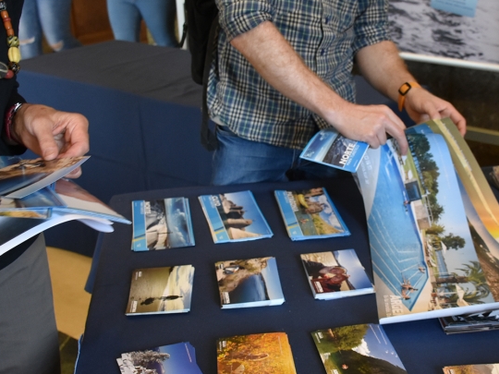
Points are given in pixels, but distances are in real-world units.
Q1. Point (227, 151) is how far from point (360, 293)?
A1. I'd say 0.52 m.

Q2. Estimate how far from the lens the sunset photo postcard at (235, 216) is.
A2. 1.59 m or so.

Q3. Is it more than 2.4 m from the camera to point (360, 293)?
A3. No

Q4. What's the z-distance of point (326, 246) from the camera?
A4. Looks like 1.50 m.

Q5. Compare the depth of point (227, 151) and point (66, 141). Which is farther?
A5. My answer is point (227, 151).

